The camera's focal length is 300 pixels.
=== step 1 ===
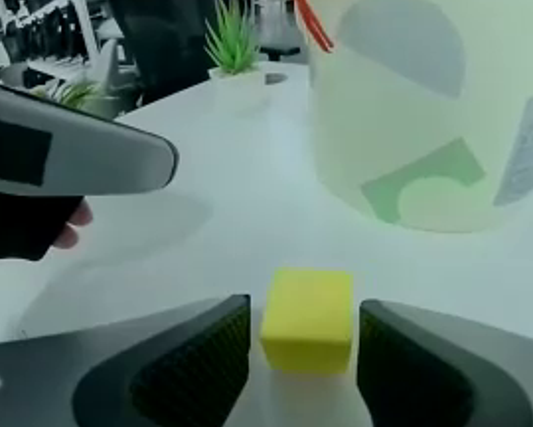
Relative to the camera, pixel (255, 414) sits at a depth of four inches.
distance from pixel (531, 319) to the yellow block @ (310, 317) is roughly four inches
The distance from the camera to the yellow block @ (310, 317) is four inches.
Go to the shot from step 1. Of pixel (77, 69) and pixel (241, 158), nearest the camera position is pixel (241, 158).
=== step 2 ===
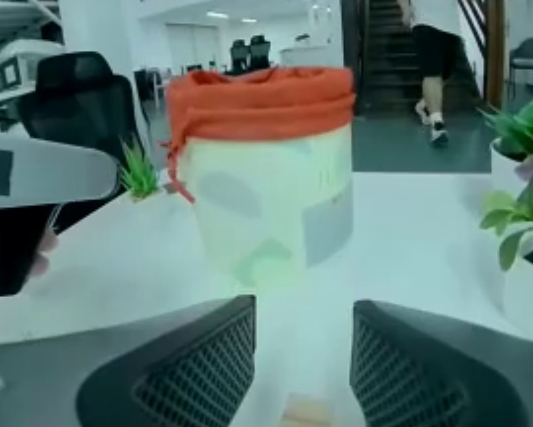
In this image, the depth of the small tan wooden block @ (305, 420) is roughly seven inches.
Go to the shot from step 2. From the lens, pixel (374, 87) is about one hundred seven inches away.
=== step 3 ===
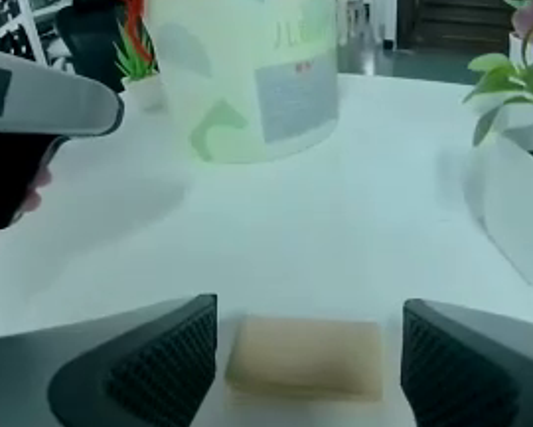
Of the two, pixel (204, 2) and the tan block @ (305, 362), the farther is pixel (204, 2).
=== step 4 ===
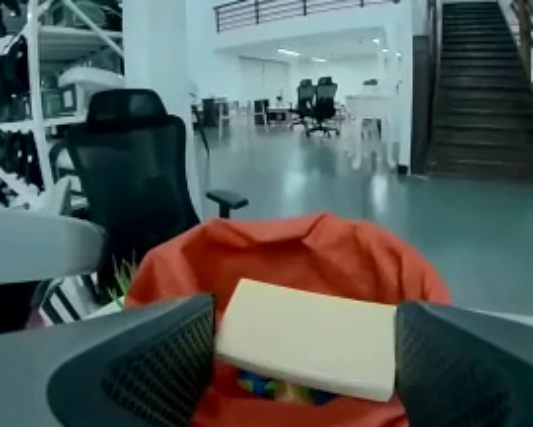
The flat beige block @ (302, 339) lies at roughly four inches from the camera.
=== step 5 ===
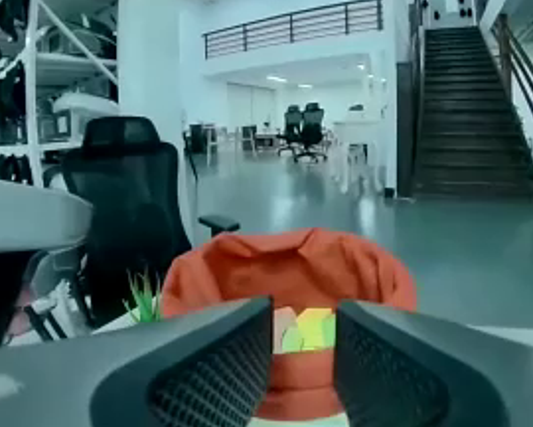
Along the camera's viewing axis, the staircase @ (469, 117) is one hundred nine inches out.
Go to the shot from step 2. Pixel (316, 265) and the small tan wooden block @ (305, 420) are five inches apart.
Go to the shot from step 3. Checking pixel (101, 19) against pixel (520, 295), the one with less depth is pixel (520, 295).
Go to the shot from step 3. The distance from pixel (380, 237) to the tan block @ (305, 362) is three inches.
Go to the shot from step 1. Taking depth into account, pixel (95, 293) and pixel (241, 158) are six inches apart.
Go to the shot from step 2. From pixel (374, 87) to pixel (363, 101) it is nine inches.
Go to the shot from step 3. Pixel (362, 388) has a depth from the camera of four inches.
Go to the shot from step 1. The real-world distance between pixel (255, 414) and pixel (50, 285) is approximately five inches.
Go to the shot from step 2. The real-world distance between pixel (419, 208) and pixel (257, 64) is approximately one hundred ninety-seven inches.
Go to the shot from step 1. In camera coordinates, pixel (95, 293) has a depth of six inches.
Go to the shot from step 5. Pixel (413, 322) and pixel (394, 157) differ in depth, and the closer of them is pixel (413, 322).
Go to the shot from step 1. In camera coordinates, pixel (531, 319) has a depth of four inches.
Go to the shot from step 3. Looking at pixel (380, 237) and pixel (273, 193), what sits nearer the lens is pixel (380, 237).
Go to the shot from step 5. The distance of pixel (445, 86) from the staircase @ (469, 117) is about twenty-eight inches.
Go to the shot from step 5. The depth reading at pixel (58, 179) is fifty-five inches.
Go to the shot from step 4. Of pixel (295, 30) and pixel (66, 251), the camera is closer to pixel (66, 251).
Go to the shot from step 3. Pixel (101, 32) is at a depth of forty-three inches.
